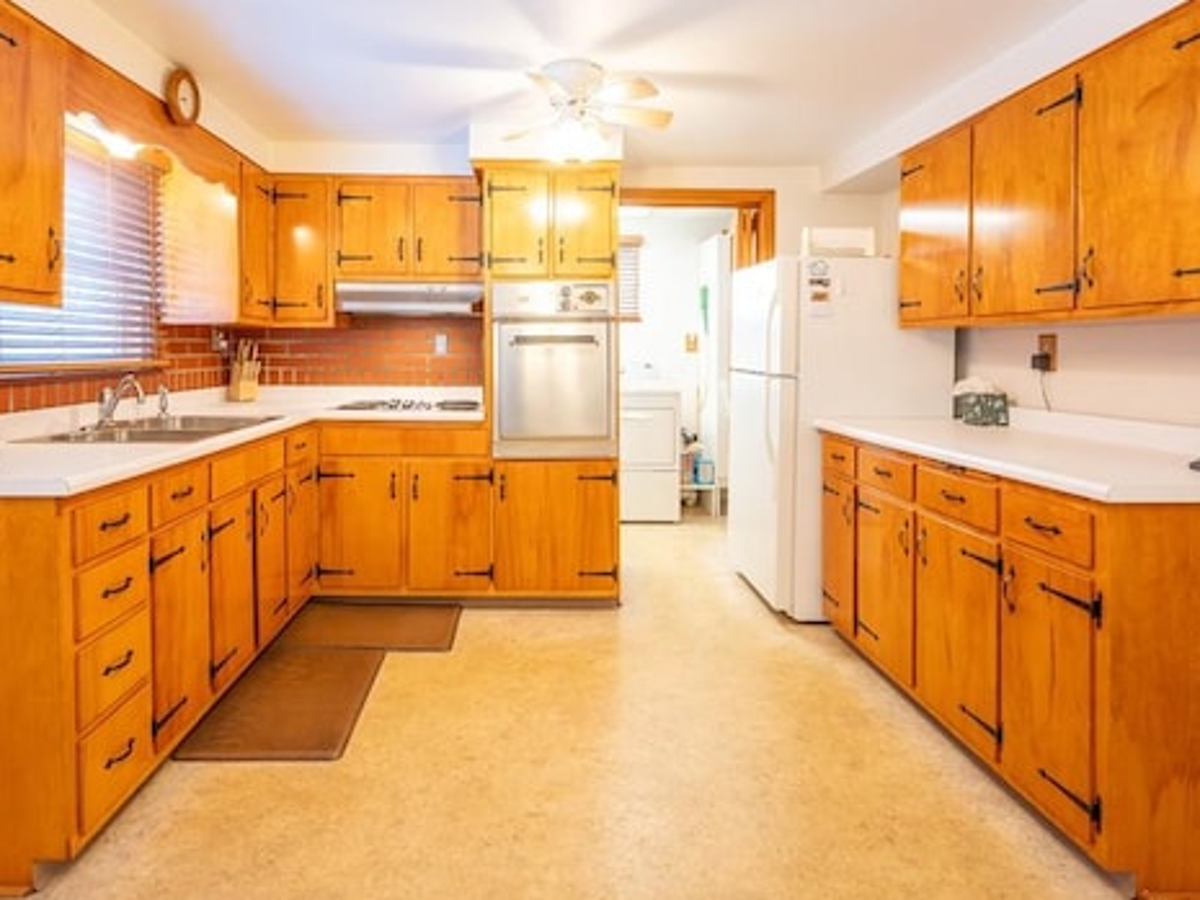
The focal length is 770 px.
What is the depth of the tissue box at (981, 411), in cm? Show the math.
Endpoints: (954, 409), (1009, 410)
Actual size ≈ 22.5 cm
Apparent size = √((1009 - 954)² + (410 - 409)²) = 55 px
Depth = focal length × actual size / apparent size = 770 × 22.5 / 55 = 315.0 cm
